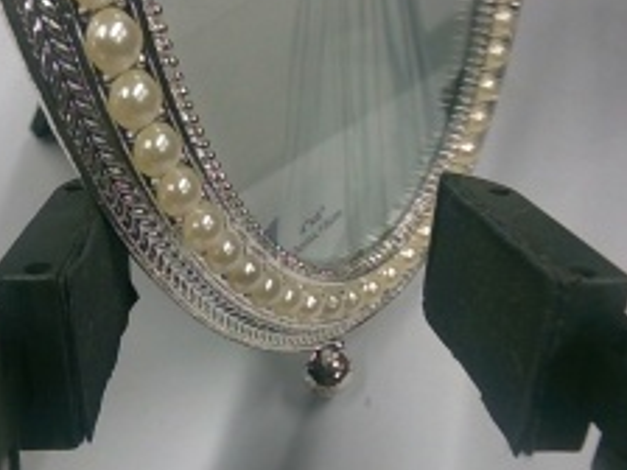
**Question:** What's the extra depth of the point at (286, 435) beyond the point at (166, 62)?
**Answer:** 67 mm

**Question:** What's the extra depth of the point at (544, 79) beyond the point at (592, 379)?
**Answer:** 154 mm

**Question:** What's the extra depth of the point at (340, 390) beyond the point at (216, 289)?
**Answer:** 61 mm

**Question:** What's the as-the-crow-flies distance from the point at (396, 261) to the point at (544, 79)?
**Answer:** 132 mm

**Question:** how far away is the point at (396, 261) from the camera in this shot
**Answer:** 138 mm

